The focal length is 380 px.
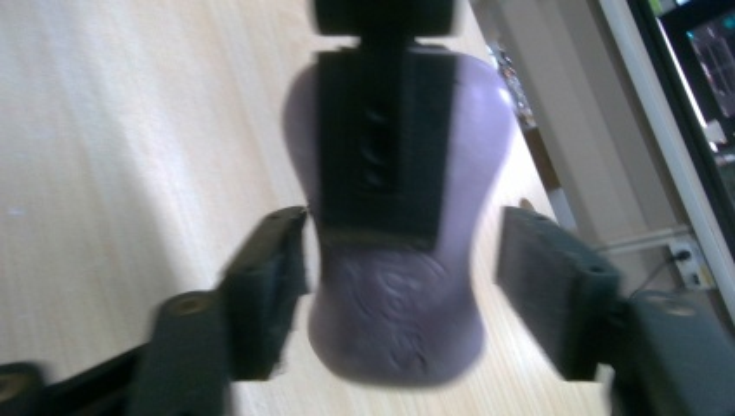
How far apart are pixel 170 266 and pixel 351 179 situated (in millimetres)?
132

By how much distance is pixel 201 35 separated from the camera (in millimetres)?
206

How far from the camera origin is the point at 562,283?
73 millimetres

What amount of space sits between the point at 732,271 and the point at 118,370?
1.23 metres

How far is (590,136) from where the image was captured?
1.37 meters

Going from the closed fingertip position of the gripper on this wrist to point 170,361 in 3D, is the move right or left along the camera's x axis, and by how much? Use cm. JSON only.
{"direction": "left", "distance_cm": 3.7}

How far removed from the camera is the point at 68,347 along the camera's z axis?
0.431 ft

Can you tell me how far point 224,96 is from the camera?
0.671 ft

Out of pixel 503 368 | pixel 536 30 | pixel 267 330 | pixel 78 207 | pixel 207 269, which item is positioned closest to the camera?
pixel 267 330

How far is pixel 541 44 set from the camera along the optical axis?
153.3 cm

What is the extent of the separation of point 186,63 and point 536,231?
0.622ft

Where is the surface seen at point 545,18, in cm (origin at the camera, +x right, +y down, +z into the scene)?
(72.2, -76.8, 151.6)

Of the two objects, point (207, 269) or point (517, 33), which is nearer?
point (207, 269)

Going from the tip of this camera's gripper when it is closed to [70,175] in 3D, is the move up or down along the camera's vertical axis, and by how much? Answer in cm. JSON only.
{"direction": "up", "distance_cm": 1.9}

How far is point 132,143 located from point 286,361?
4.91 inches

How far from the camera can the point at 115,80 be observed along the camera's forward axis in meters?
0.17

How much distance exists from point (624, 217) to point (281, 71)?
1.27 m

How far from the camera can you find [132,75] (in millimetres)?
174

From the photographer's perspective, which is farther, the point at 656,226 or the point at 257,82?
the point at 656,226

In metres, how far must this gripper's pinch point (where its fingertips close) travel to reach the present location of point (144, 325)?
0.11

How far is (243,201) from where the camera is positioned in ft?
0.64

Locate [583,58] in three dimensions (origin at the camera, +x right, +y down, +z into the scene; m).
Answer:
(0.800, -0.554, 1.384)

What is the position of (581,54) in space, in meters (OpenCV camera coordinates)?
(0.800, -0.571, 1.394)

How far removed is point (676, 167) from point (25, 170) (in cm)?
122.9

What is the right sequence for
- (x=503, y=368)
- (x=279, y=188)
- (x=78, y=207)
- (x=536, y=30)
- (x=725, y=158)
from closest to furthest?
(x=78, y=207) → (x=279, y=188) → (x=503, y=368) → (x=725, y=158) → (x=536, y=30)

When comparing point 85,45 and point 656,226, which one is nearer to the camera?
point 85,45

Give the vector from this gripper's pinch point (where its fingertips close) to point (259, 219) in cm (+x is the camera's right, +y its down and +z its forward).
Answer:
(-6.5, 0.0, 8.6)
